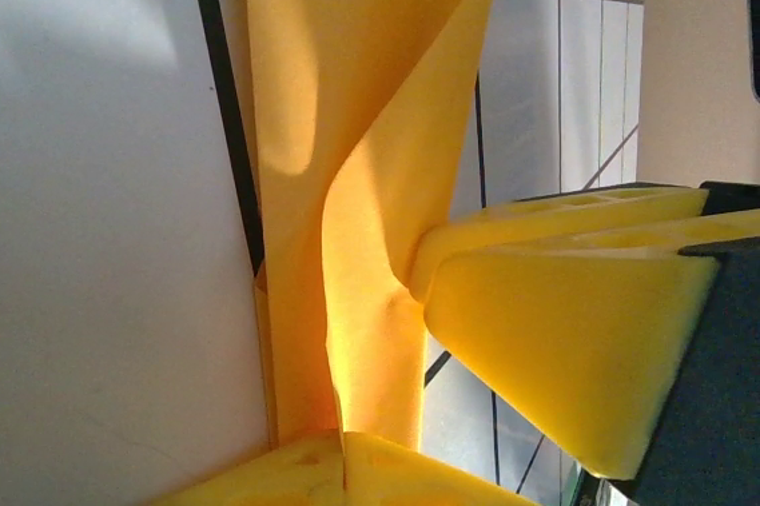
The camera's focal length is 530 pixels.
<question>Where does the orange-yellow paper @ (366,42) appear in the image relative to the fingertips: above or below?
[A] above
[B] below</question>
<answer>A</answer>
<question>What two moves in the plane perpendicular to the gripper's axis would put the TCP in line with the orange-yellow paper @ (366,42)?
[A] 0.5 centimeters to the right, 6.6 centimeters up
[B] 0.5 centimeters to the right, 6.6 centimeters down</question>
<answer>A</answer>
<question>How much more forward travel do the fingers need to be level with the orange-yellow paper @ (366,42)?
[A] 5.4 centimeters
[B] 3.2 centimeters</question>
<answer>B</answer>
